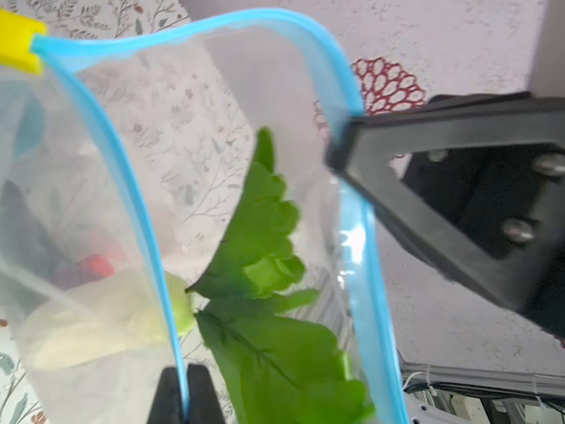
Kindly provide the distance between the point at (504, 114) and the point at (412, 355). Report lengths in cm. 79.4
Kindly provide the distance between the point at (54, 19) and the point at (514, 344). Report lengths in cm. 86.9
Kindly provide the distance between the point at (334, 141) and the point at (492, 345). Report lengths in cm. 74.5
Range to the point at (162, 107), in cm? 49.2
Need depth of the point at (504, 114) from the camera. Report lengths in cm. 12.8
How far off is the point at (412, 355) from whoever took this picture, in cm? 83.7
